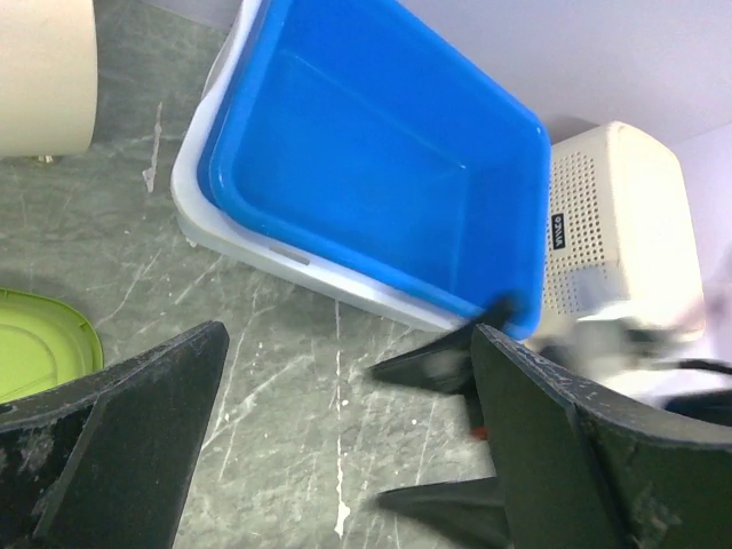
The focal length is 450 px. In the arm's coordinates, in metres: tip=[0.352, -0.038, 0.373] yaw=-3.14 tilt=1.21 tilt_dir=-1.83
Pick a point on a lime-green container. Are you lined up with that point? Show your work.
Lime-green container: pixel (49, 343)
Where the gripper would land if lowered vertically: (165, 373)
Gap right in the image ≈ -0.097 m
Gap up in the image ≈ 0.015 m
Image right, in the arm's axes = (cos(yaw), sin(yaw)) = (cos(-3.14), sin(-3.14)) = (-1.000, -0.002)
Image up, in the arm's axes = (-sin(yaw), cos(yaw)) = (0.002, -1.000)
Move = gap right * image right + gap up * image up = -0.097 * (-1.000, -0.002) + 0.015 * (0.002, -1.000) = (0.097, -0.015) m
Goal = tip + move = (0.352, -0.038) + (0.097, -0.015) = (0.449, -0.053) m
Length of the move = sqrt(0.097^2 + (-0.015)^2) = 0.098 m
Lined up (within 0.02 m)? 0.098 >= 0.02, so no
